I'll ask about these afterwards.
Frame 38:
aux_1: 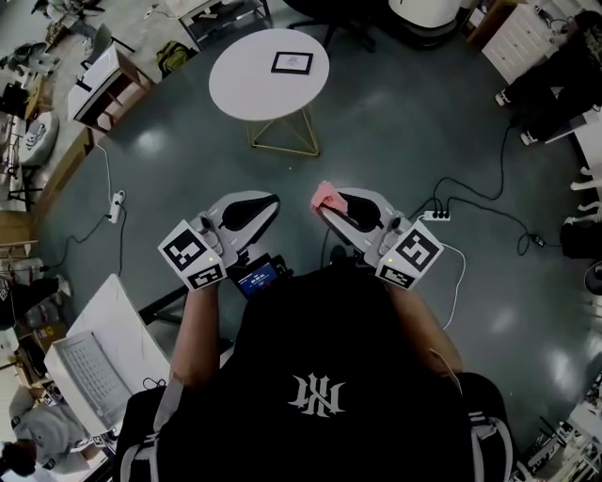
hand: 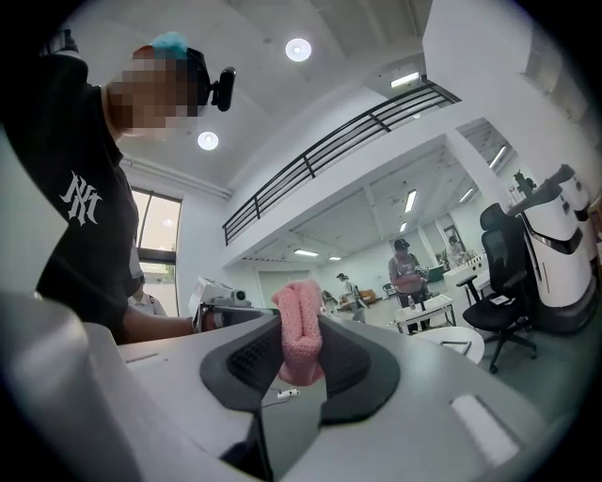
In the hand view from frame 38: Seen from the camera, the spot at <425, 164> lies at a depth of 7.2 ft.
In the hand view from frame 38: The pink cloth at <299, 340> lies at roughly 0.3 ft from the camera.
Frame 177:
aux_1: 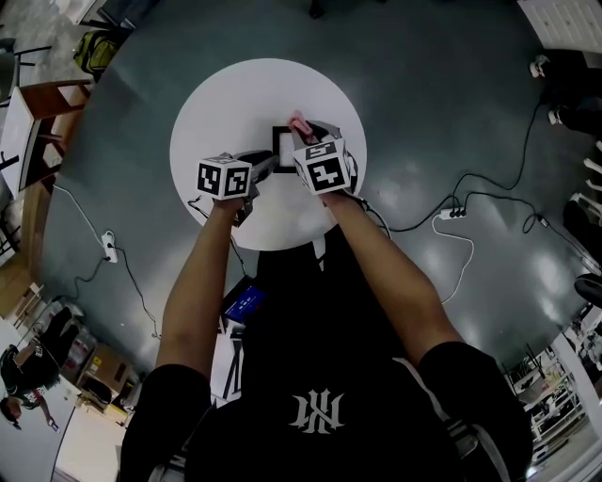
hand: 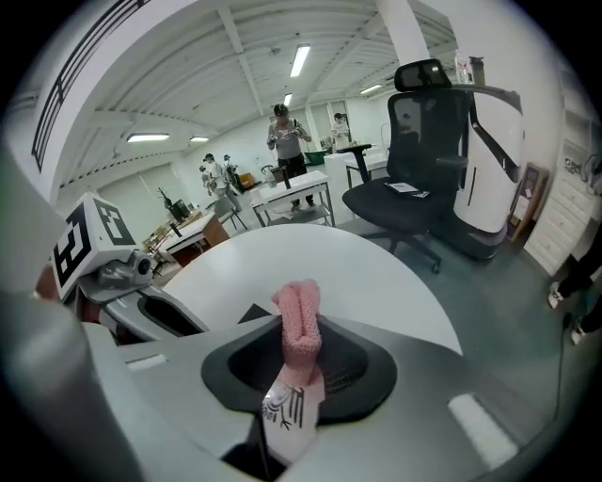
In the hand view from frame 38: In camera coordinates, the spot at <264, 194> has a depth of 10.5 ft.
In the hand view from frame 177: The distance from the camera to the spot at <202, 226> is 4.2 ft.
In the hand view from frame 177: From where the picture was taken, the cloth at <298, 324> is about 0.3 ft away.
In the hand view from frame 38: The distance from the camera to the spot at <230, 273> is 12.6 ft.
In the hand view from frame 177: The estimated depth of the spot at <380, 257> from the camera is 0.5 ft.
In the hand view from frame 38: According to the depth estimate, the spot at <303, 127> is 10.1 ft from the camera.
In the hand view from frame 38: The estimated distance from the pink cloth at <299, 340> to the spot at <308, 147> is 11.9 ft.
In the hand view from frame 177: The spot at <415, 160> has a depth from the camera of 2.1 ft.
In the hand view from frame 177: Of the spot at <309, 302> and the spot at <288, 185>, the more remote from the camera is the spot at <288, 185>.
